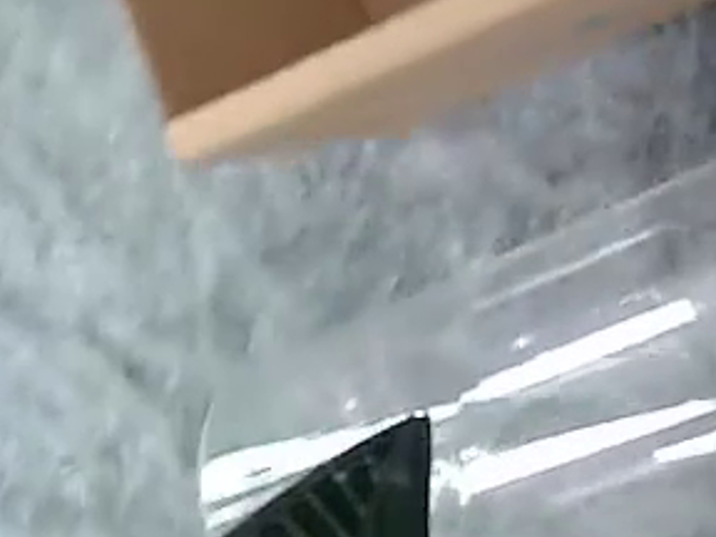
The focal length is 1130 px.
Query: For this image, determine the depth of the spot at pixel <545, 483>. Measure in millimeters.
Result: ~201mm
Query: For this image, determine the depth of the spot at pixel <73, 513>. Measure in millimeters.
Result: ~281mm
Query: For this image, determine the depth of the spot at pixel <630, 110>. Measure in millimeters.
Result: ~180mm
Query: For this image, determine the depth of the spot at pixel <615, 426>. Measure in millimeters.
Result: ~190mm
Query: For this image, determine the depth of the spot at pixel <93, 458>. Measure in millimeters.
Result: ~272mm
Query: For this image, determine the depth of the spot at pixel <495, 155>. Measure in millimeters.
Result: ~197mm
Query: Depth reading at the spot at pixel <28, 257>? Measure in millimeters.
Result: ~271mm
Query: What's the distance between the spot at pixel <495, 155> and the spot at pixel <93, 458>? Measure in millimeters.
Result: ~130mm
